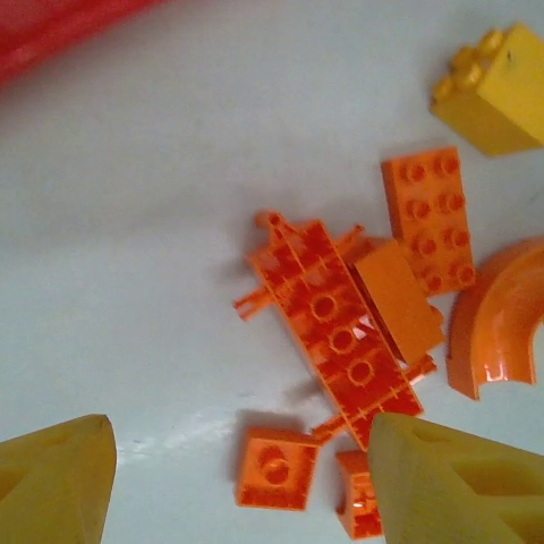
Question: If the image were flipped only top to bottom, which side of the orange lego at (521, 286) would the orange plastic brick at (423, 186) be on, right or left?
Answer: left

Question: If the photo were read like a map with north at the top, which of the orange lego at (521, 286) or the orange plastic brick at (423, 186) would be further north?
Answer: the orange plastic brick

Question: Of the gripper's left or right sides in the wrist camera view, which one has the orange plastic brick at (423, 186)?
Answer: right

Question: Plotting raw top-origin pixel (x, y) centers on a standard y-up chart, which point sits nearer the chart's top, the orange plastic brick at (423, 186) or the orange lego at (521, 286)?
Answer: the orange lego

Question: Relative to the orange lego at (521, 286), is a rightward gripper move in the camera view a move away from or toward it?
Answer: toward

